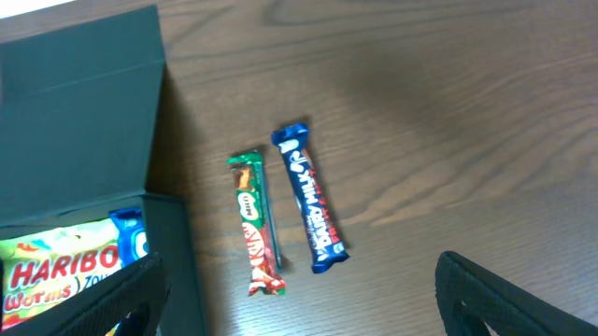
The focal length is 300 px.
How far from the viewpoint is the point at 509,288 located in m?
0.068

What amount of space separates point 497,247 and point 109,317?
1.093 feet

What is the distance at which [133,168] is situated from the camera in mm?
260

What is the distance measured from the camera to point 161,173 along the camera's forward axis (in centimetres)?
33.1

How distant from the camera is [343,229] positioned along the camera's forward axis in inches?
12.13

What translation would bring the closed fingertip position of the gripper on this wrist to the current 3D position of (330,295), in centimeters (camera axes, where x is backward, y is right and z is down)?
(-20.3, 3.4, 9.3)

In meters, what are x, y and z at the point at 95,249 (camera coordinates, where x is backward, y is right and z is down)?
(-0.306, -0.204, 0.085)

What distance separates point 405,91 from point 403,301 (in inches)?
8.49

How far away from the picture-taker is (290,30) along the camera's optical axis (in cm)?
35.1

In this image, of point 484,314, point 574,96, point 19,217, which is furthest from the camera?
point 574,96

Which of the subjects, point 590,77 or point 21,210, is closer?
point 21,210

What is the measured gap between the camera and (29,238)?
0.305 m

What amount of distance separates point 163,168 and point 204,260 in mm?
110

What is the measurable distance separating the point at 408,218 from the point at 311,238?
0.333 feet

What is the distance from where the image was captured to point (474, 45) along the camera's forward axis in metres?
0.333

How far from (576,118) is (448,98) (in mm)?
130

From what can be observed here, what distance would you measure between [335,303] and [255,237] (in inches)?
4.07

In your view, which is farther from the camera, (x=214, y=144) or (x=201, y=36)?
(x=201, y=36)

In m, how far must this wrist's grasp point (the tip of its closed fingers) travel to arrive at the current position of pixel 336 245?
0.200

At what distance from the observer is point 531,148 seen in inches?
12.18

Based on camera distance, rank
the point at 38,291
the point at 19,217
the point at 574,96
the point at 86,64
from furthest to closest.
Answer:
the point at 86,64, the point at 574,96, the point at 38,291, the point at 19,217

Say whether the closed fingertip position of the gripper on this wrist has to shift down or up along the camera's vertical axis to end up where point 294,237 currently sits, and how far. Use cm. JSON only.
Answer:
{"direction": "down", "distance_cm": 3.8}

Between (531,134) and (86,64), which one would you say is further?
(86,64)

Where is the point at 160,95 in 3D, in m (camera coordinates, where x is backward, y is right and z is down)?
(-0.347, -0.156, -0.081)

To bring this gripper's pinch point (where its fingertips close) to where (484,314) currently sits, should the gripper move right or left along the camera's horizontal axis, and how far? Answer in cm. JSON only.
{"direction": "right", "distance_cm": 4.3}

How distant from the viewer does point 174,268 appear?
26.8 cm

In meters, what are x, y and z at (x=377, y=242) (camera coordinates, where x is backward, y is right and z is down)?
(-0.304, 0.081, 0.076)
